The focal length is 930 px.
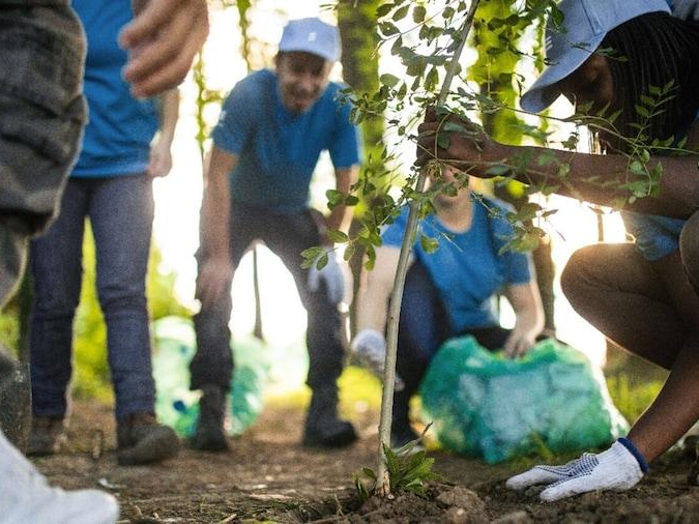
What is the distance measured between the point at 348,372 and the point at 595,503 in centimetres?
639

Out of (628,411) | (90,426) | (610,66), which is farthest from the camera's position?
(90,426)

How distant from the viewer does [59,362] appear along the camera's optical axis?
11.0ft

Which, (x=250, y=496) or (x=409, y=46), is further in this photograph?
(x=250, y=496)

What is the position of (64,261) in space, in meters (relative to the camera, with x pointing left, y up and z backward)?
(1.00, 0.00, -3.27)

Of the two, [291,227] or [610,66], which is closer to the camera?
[610,66]

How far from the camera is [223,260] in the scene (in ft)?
13.0

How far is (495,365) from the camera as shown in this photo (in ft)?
11.3

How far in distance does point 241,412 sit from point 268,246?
3.13 feet

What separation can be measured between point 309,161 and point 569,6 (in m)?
2.09

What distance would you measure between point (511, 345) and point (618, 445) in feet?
5.85

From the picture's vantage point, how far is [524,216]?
1.70 m

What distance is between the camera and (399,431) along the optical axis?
3800 millimetres

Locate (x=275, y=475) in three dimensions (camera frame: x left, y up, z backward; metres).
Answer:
(0.25, -0.71, -3.11)

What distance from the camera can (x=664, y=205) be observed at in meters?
1.85

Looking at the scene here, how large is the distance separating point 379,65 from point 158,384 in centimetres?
186

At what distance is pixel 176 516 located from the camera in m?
1.93

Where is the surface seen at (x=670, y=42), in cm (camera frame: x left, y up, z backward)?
(-71, 48, -204)

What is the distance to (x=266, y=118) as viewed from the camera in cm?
401

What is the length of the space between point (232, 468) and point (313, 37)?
5.98 feet

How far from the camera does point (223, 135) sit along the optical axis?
154 inches

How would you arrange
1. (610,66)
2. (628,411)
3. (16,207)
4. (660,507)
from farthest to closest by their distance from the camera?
(628,411) > (610,66) > (660,507) > (16,207)

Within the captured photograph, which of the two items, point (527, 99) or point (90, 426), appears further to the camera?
point (90, 426)
